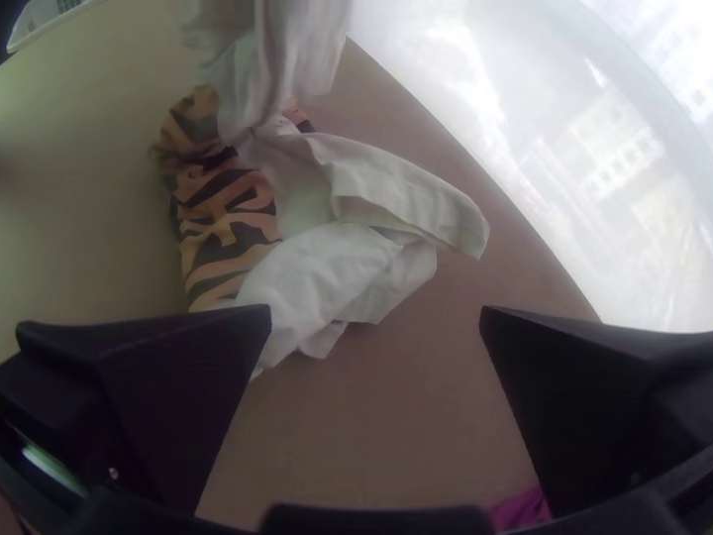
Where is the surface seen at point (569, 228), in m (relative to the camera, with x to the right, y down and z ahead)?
(0.404, -0.065, 0.552)

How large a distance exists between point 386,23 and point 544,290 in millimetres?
630

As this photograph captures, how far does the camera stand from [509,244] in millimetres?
368

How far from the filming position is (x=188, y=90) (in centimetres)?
35.1

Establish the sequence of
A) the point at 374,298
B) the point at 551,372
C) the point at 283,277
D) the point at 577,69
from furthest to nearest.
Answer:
the point at 577,69 → the point at 374,298 → the point at 283,277 → the point at 551,372

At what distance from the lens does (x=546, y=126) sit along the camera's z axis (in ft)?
1.599

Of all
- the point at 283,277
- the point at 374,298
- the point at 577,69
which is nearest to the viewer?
the point at 283,277

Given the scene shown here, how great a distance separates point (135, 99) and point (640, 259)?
0.837 metres

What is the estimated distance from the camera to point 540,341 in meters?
0.071

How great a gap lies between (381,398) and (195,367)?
248 millimetres

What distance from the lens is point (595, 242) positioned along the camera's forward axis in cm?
52.0

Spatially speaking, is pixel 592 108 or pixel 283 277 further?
pixel 592 108

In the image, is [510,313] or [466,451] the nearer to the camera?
[510,313]

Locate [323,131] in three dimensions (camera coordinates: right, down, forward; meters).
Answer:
(-0.040, -0.155, 0.366)

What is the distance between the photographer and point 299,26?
18.3 centimetres

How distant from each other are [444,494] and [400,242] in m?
0.246

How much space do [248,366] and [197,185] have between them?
0.242 m

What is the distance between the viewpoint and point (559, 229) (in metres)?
0.572

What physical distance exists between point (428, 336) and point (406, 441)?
103 mm

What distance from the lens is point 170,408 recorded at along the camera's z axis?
0.058 meters

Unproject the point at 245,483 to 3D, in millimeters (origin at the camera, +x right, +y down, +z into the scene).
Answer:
(-99, 191, 242)

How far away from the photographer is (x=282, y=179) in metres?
0.279
